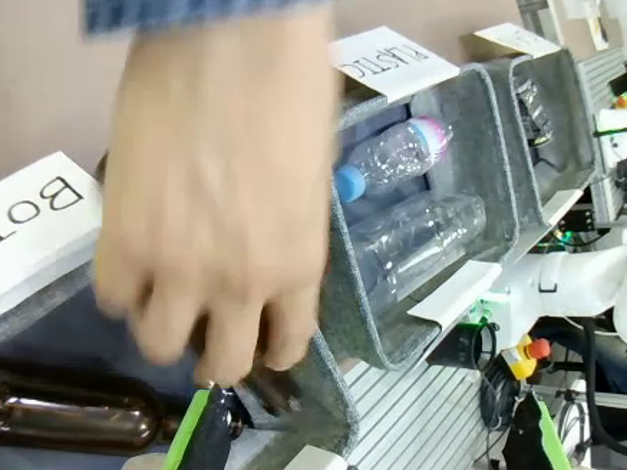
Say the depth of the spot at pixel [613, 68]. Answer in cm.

222.2

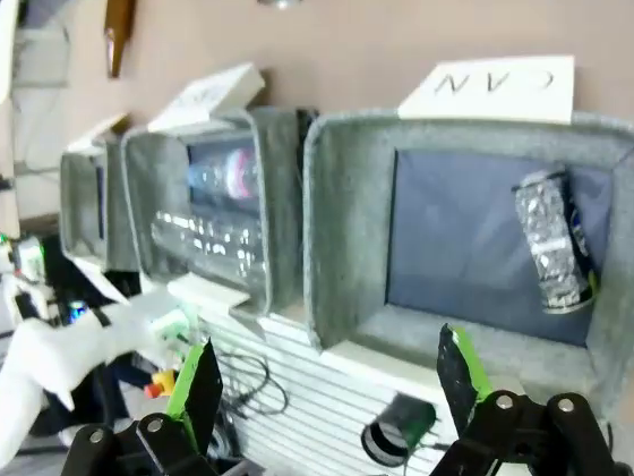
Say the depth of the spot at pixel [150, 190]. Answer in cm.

55.6

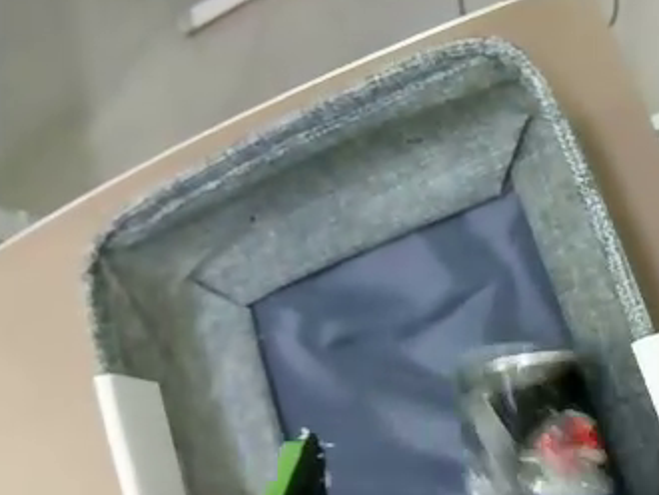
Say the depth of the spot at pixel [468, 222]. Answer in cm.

33.7

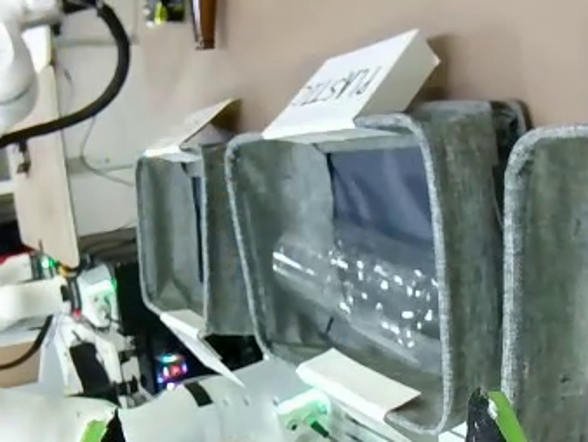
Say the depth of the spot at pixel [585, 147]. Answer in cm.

28.0

